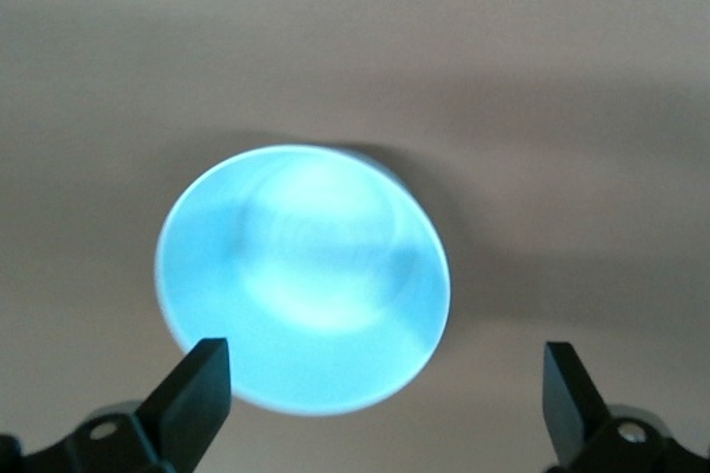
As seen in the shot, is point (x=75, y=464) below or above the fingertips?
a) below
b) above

a) below

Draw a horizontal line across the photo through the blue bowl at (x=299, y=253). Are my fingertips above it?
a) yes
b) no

b) no

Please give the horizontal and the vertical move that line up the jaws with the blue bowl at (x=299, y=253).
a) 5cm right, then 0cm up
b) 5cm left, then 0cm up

b) 5cm left, then 0cm up

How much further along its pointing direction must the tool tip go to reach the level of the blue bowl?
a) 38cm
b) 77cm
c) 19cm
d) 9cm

d) 9cm

